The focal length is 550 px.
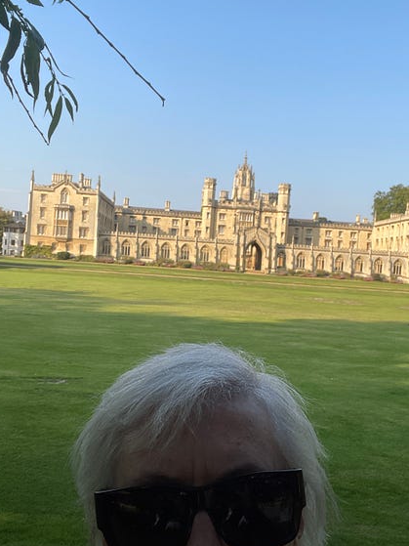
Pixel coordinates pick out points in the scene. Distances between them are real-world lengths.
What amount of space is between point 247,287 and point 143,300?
16429 mm

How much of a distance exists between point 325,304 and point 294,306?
10.8 feet

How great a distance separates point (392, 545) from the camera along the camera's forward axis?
3.68 meters

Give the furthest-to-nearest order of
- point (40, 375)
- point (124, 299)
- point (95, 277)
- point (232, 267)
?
point (232, 267) → point (95, 277) → point (124, 299) → point (40, 375)

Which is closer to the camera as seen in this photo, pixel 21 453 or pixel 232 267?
pixel 21 453

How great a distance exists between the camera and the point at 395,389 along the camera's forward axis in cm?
841

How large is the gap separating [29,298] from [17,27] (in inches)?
797

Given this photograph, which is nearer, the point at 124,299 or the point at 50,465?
the point at 50,465

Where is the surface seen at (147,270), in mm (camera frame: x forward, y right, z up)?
(59036, -6118, 313)

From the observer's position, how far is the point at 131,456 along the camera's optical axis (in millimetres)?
1582

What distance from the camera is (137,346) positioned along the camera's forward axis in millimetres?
11339

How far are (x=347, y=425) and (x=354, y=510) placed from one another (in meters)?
2.19

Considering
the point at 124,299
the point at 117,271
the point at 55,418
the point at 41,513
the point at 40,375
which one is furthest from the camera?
the point at 117,271

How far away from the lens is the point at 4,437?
5395 millimetres

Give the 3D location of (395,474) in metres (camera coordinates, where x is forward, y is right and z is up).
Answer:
(4.94, 1.73, -1.81)

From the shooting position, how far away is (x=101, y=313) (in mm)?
17543

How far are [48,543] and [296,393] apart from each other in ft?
8.04

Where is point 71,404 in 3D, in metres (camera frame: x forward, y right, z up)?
(6.71, -1.63, -1.62)

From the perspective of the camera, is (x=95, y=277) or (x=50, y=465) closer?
(x=50, y=465)

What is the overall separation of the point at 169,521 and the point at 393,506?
3480 millimetres

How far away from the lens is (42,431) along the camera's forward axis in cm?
567

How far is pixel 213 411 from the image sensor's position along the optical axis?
159 centimetres

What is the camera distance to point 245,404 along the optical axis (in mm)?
1632
